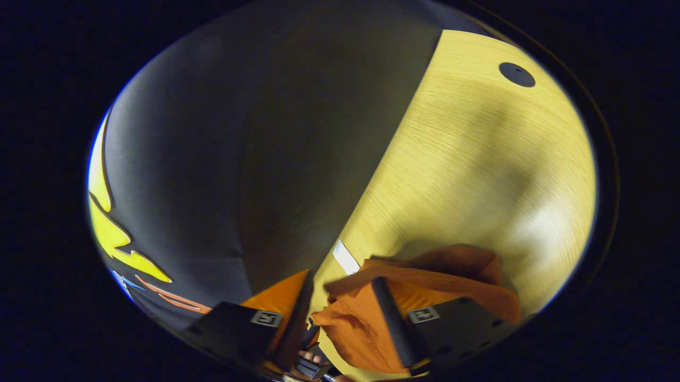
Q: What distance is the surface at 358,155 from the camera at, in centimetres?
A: 25.7 centimetres
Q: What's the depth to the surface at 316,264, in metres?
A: 0.415 metres
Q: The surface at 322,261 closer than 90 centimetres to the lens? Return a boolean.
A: true
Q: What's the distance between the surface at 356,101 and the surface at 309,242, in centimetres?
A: 28.9 centimetres
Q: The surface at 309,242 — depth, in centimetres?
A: 32.3 centimetres
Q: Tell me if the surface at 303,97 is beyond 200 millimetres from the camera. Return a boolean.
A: false
